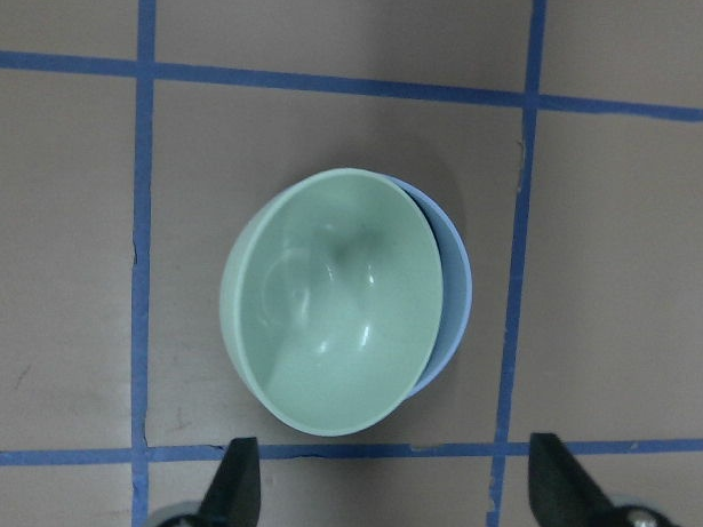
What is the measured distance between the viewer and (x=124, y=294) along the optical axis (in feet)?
1.065

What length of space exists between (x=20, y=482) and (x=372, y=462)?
22.3 cm

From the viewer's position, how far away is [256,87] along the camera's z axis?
0.321 m

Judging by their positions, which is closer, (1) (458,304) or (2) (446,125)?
(1) (458,304)

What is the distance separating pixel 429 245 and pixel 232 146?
0.133 metres

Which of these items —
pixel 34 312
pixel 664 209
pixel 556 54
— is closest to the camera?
pixel 34 312

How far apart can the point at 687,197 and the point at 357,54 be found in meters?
0.247

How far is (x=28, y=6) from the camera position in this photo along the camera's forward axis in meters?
0.300

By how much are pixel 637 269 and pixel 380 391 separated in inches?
8.07

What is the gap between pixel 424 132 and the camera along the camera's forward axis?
0.338 metres

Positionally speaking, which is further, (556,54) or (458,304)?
(556,54)

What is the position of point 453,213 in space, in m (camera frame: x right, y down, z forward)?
(0.066, -0.033, 0.347)

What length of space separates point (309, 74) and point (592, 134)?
191mm

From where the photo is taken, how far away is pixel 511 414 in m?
0.368

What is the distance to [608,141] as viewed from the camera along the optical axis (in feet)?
1.164

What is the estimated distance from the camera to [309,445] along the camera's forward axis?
1.153ft

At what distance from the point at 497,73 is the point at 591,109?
0.069 meters

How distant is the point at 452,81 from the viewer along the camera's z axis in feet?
1.104

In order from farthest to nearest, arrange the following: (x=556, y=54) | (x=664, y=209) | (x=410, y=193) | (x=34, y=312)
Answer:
(x=664, y=209), (x=556, y=54), (x=34, y=312), (x=410, y=193)

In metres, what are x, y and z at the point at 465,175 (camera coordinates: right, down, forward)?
(0.074, -0.057, 0.345)

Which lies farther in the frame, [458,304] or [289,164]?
[289,164]

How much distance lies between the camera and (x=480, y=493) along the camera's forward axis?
1.219 feet

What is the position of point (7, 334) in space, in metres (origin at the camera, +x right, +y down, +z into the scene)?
(-0.208, 0.043, 0.318)
